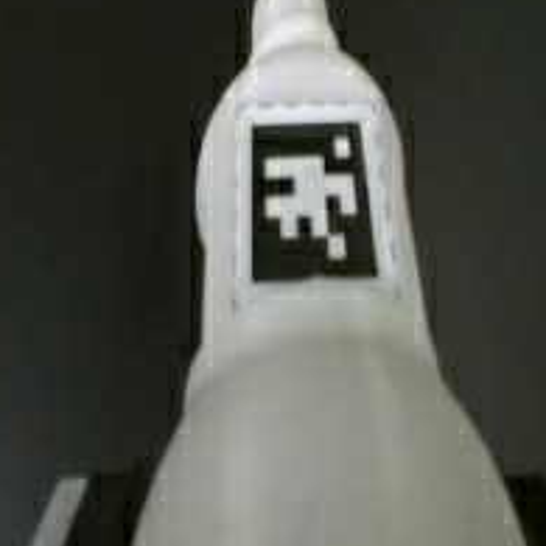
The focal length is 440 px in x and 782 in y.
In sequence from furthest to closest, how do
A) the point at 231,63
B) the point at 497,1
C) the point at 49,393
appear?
the point at 497,1 → the point at 231,63 → the point at 49,393

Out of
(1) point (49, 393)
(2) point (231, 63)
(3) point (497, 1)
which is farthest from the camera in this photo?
(3) point (497, 1)

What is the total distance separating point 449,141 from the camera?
0.639 feet

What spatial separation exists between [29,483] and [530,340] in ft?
0.66

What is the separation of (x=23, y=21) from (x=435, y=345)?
181mm

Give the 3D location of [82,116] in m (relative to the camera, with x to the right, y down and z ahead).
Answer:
(-0.074, -0.034, 0.174)

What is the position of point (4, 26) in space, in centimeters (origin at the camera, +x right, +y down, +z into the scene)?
(-10.4, -5.4, 17.4)

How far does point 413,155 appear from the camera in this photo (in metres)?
0.19

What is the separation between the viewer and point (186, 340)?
170 mm

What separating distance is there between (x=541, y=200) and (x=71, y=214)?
0.656ft

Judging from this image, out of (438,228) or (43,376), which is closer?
(43,376)

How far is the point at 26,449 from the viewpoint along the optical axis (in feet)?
0.52

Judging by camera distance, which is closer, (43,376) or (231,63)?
(43,376)

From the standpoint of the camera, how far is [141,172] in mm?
175

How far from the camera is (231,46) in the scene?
186 mm

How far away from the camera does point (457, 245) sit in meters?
0.19

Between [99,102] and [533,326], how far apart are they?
0.621ft

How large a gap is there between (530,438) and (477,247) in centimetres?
5.0

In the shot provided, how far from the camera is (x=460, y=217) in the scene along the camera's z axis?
0.629 feet

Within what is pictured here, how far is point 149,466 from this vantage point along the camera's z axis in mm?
164

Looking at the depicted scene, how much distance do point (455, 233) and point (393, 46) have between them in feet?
0.18

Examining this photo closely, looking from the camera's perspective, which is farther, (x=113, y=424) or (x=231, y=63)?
(x=231, y=63)

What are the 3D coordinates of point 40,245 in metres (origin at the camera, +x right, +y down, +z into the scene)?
(-0.086, -0.006, 0.167)
